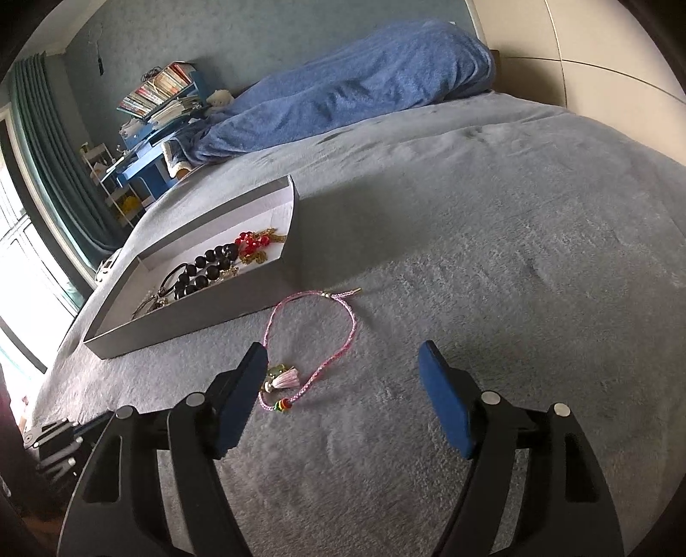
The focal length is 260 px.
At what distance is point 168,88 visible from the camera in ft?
3.609

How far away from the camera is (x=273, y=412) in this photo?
0.415ft

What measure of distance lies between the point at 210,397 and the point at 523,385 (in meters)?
0.127

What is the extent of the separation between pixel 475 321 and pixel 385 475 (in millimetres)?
90

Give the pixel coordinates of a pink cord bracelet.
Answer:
(326, 330)

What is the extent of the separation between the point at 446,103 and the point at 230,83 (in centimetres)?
145.7

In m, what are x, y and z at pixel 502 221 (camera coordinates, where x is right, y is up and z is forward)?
(0.129, 0.047, 0.177)

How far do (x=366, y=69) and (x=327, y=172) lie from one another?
29.55 inches

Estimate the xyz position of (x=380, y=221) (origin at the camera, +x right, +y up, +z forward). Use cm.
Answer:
(3.6, 5.3, 23.1)

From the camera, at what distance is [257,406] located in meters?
0.132

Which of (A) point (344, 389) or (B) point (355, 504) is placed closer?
(B) point (355, 504)

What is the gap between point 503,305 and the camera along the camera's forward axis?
4.99 inches

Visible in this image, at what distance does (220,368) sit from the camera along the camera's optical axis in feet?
0.532

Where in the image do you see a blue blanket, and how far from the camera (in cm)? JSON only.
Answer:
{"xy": [365, 77], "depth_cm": 78.1}

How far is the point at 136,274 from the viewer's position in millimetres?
330

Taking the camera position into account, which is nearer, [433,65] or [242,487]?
[242,487]

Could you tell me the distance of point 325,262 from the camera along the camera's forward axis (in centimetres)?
21.3

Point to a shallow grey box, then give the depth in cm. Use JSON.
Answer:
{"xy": [193, 317], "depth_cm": 18.7}

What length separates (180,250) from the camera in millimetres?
345

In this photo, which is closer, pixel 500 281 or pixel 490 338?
pixel 490 338
